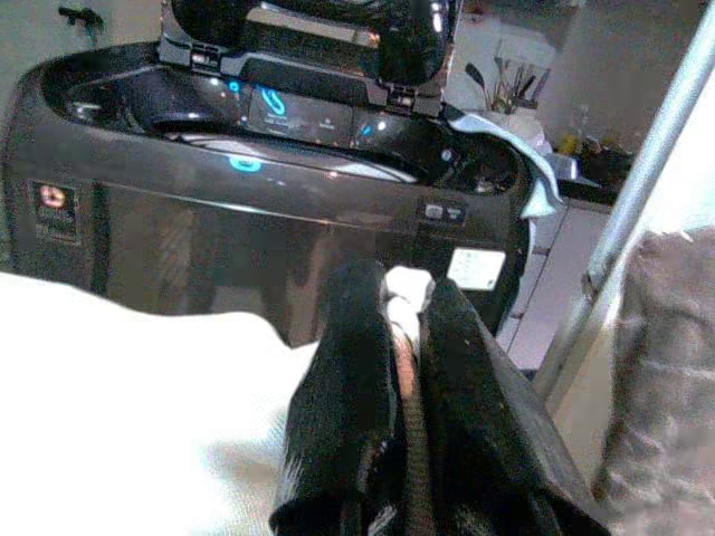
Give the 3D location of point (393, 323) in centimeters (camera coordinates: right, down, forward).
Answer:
(0.6, 1.1, 8.0)

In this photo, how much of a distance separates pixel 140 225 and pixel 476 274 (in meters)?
0.337

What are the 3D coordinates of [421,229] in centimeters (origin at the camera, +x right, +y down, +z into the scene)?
(6.4, -3.3, 45.2)

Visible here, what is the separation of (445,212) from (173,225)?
0.259 m

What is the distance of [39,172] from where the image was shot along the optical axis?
39.8 cm

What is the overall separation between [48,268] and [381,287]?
46.0 centimetres

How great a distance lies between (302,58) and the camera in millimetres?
723

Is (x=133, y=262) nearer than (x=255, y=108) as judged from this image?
Yes

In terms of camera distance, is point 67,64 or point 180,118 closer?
point 67,64

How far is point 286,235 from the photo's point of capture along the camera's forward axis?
43.0cm

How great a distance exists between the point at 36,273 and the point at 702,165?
23.86 inches

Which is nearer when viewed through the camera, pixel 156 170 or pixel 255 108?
pixel 156 170

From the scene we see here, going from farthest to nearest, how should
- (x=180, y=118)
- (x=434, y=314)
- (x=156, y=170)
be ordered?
1. (x=180, y=118)
2. (x=156, y=170)
3. (x=434, y=314)

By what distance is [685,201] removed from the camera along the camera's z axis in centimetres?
38.7

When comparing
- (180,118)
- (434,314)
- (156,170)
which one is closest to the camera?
(434,314)

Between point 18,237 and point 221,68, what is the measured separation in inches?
16.42

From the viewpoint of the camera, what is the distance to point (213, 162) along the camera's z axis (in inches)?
15.68

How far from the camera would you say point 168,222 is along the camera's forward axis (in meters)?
0.413

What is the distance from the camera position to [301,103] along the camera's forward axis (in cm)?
73.2

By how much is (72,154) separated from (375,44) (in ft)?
1.619

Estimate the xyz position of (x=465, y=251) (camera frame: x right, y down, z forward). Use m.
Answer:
(0.112, -0.012, 0.471)

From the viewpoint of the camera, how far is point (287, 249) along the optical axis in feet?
1.428

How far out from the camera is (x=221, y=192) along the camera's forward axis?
40.8 cm
